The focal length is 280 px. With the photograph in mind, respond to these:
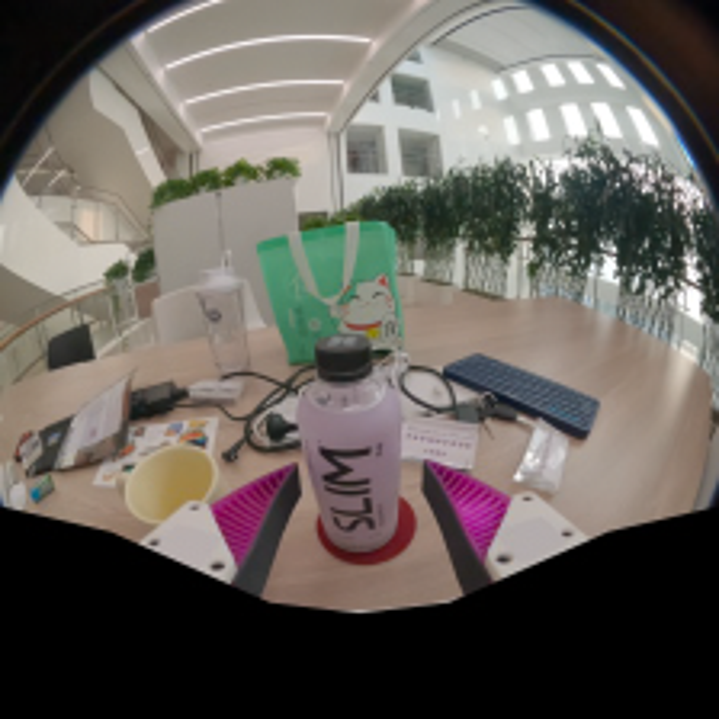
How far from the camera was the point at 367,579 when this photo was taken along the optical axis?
165mm

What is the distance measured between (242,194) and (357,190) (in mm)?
4069

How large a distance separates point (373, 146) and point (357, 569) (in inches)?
275.67

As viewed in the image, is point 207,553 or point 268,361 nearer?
point 207,553

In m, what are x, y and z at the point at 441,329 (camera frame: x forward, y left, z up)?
(0.731, -0.215, 0.078)

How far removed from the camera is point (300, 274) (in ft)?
1.588

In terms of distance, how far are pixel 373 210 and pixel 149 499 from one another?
441.4cm

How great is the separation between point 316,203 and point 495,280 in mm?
5076

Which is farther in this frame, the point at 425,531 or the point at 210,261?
the point at 210,261

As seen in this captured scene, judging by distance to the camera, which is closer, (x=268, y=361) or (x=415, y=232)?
(x=268, y=361)

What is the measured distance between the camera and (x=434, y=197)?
275.3 cm

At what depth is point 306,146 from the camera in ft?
17.298

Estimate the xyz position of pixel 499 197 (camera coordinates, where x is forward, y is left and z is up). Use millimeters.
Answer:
(1992, -1243, 1448)

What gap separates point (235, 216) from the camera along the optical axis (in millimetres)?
2349

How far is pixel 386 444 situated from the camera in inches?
5.88

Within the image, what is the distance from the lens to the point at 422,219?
9.940 feet

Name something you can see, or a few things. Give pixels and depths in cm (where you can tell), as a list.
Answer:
- yellow cup [168,483]: 18.7 cm
- red round coaster [322,540]: 20.3 cm
- clear bottle [351,444]
- green bag [332,274]: 48.5 cm
- wooden table [611,483]
- white box [216,389]: 43.5 cm

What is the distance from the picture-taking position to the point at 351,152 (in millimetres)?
5188
